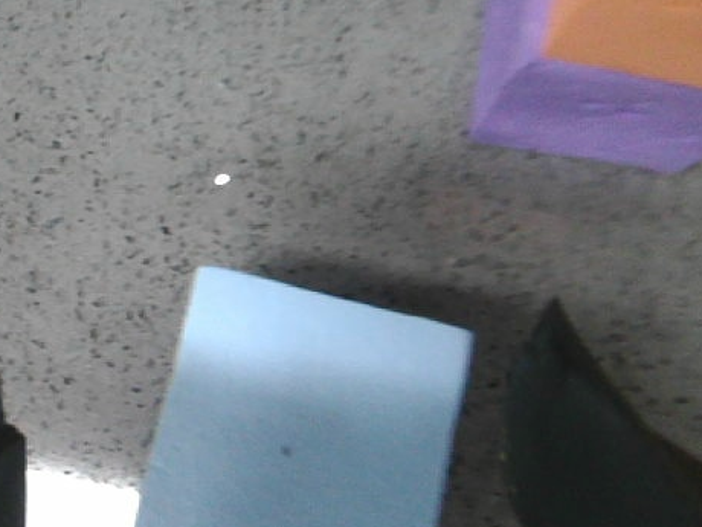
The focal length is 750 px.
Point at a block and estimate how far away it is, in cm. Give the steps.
Position in the image: (309, 433)
Opposite edges: (162, 406), (446, 478)
Size in the image = √((446 − 162)² + (478 − 406)²) = 293 px
Actual size ≈ 5.9 cm
Distance = focal length × actual size / size in the image = 750 × 5.9 / 293 = 15.1 cm
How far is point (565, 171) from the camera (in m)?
0.223
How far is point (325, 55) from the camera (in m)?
0.236
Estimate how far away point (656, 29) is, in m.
0.148
